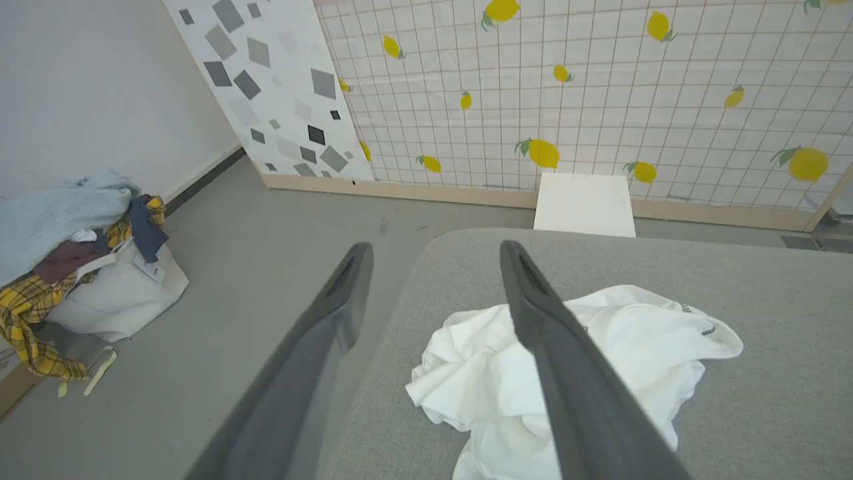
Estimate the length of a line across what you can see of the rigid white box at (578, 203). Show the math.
Actual size: about 22.4 cm
Opposite edges: (537, 202), (631, 206)
Apparent size = sqrt((631 - 537)^2 + (206 - 202)^2) = 94 px
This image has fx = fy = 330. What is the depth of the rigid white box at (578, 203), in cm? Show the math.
Distance from the camera = focal length * actual size / apparent size = 330 * 22.4 / 94 = 78.6 cm
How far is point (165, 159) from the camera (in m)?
1.385
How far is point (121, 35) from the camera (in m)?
1.149
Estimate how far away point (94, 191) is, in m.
0.846
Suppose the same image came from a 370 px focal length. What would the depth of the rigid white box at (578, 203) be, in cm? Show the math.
Distance from the camera = focal length * actual size / apparent size = 370 * 22.4 / 94 = 88.2 cm
